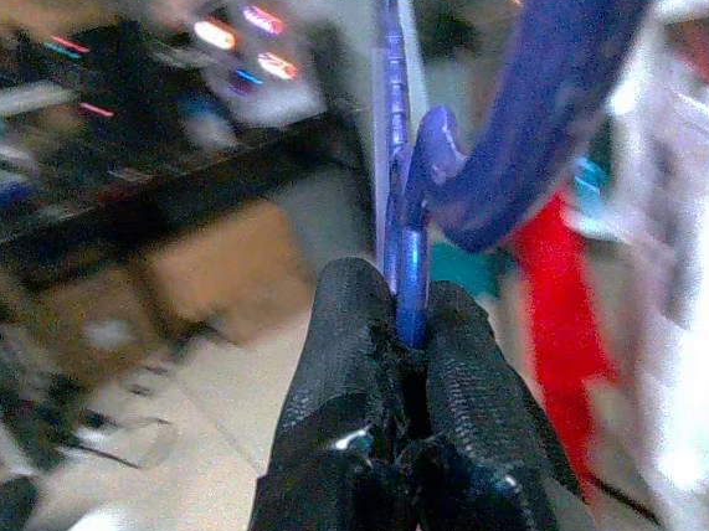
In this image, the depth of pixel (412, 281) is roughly 80 millimetres.
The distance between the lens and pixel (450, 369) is 66 millimetres.
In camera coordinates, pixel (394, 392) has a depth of 63 millimetres.
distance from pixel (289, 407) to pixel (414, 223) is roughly 36 millimetres
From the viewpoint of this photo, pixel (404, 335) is 77 millimetres away.
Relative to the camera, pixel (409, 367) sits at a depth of 69 millimetres.
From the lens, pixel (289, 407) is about 65 millimetres away.
